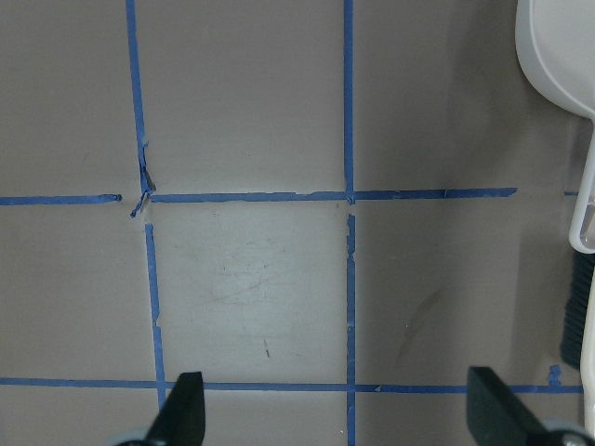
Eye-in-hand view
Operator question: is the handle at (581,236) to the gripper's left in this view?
no
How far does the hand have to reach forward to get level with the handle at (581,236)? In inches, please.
10.1
